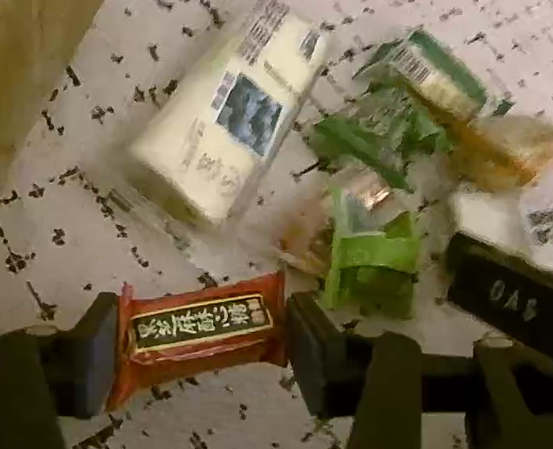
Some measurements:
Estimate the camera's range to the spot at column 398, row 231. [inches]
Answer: About 8.9 inches.
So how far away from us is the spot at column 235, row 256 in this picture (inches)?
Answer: About 8.8 inches.
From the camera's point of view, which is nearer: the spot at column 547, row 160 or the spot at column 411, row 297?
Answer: The spot at column 411, row 297.
